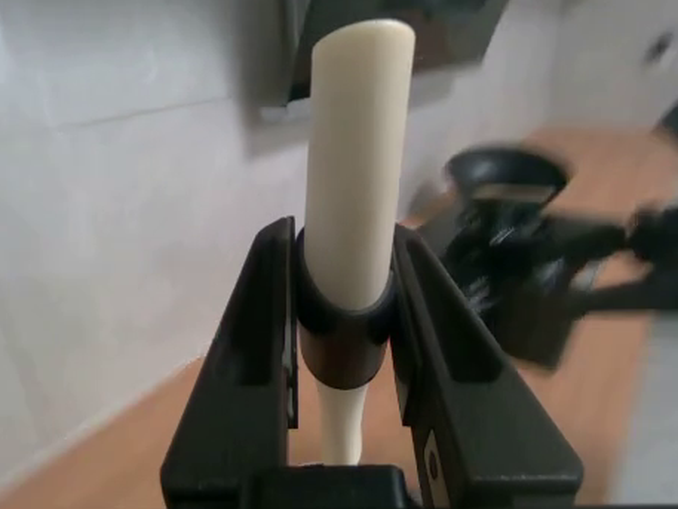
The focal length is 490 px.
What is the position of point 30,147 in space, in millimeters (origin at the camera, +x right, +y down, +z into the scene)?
(-315, -109, 471)

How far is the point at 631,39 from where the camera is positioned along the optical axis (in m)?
1.779

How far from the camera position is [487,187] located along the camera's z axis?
1158 millimetres

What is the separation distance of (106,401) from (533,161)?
3.310ft

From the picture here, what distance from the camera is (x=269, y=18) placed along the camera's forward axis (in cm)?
72.8

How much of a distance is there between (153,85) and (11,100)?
0.559ft

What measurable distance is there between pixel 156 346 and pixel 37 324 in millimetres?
179

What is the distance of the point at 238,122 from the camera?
71.9 cm

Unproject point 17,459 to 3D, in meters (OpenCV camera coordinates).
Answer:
(-0.368, 0.234, 0.521)

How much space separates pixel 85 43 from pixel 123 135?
105mm

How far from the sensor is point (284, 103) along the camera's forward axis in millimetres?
781

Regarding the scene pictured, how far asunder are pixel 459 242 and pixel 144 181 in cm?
66.7

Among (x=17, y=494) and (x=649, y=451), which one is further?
(x=649, y=451)

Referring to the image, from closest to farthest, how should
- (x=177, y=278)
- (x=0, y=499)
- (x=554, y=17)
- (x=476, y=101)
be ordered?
(x=0, y=499) → (x=177, y=278) → (x=476, y=101) → (x=554, y=17)

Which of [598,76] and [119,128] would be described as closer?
[119,128]

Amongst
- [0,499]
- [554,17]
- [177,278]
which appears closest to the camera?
[0,499]

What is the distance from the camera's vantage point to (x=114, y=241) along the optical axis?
57.6cm

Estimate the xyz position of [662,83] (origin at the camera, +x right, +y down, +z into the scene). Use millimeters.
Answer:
(1138, -604, 1807)

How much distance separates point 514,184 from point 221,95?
2.451ft

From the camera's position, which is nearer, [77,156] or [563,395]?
[77,156]

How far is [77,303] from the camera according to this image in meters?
0.549

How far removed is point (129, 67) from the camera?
0.548 m

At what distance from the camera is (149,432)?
60.8 cm
